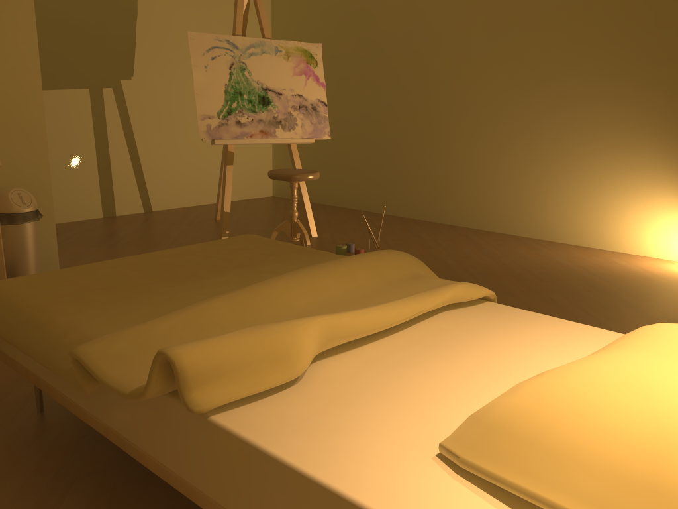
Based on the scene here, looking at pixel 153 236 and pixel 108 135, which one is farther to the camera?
pixel 108 135

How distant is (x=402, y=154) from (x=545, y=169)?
52.5 inches

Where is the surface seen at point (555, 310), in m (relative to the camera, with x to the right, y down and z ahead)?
(1.09, 0.28, 2.96)

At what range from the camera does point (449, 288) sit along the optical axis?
1711 mm

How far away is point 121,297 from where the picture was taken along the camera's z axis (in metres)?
1.68

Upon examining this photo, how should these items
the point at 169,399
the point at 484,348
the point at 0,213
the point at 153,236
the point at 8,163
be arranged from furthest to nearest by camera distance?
the point at 153,236 > the point at 8,163 > the point at 0,213 > the point at 484,348 > the point at 169,399

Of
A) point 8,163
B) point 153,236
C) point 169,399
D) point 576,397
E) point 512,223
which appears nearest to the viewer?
point 576,397

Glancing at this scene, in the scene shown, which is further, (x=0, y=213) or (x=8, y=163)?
(x=8, y=163)

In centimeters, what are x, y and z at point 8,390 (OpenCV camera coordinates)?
(-113, 47, 201)

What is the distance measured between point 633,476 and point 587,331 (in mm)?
877

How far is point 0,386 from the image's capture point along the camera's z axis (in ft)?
6.70

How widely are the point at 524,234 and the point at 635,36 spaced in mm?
1593

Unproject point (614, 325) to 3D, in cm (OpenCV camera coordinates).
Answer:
(130, 33, 277)

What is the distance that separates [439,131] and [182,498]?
414 centimetres

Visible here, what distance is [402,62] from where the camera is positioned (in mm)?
5171

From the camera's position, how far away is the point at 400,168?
5374 mm

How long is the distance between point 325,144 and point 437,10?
169 centimetres

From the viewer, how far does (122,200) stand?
17.1ft

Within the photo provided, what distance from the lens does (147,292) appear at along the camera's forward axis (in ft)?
5.65

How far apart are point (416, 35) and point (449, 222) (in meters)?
1.63

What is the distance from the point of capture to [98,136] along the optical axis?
4.95m

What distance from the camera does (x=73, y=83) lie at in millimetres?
4718

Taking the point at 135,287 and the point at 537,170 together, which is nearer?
the point at 135,287
